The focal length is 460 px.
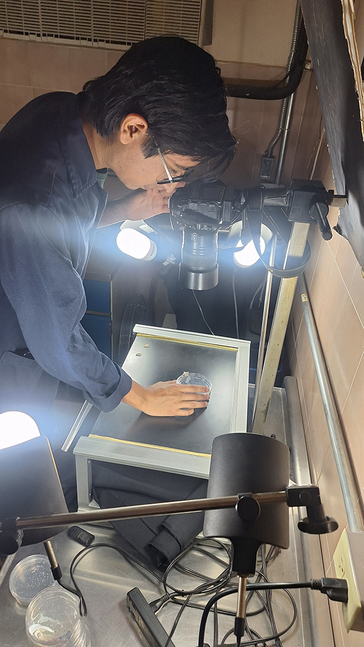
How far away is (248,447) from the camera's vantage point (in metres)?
0.55

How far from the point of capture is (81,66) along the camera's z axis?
2057mm

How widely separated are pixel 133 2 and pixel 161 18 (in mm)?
122

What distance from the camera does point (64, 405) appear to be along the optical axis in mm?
1555

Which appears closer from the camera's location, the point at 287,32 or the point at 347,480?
the point at 347,480

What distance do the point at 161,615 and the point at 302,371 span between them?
34.8 inches

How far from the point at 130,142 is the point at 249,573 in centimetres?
81

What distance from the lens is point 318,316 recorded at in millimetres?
1401

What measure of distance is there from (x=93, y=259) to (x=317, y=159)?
1090mm

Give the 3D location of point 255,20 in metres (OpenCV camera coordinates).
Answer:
(0.30, -1.23, 1.87)

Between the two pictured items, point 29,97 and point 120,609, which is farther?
point 29,97

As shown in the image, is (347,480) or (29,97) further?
(29,97)

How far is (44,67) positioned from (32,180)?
1.52m

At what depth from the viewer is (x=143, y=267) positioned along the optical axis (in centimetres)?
255

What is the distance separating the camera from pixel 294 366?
67.0 inches

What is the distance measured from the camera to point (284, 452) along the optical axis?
57 cm

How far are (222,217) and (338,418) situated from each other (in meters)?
0.52

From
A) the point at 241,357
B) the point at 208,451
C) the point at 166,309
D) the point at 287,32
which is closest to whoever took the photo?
the point at 208,451

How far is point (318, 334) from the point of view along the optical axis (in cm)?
136

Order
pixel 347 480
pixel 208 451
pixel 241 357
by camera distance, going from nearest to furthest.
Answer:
pixel 347 480, pixel 208 451, pixel 241 357

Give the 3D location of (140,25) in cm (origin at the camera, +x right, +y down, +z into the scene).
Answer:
(-17, -124, 191)

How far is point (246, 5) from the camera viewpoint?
6.04 ft

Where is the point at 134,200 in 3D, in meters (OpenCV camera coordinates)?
(-0.13, -0.34, 1.27)
